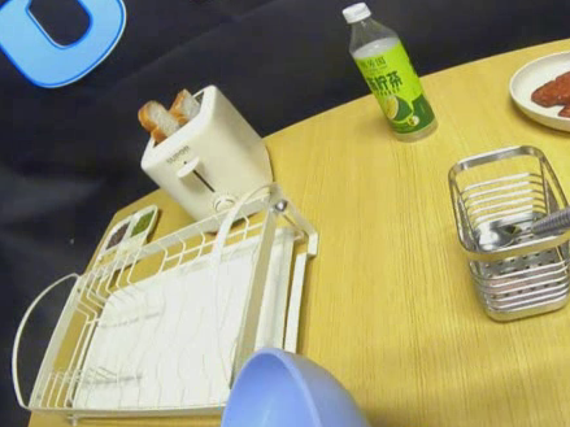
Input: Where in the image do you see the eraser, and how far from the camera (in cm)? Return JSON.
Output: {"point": null, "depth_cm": null}
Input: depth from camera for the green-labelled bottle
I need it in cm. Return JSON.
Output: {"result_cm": 46.3}
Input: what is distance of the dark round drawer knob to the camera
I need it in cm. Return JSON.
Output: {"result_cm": null}
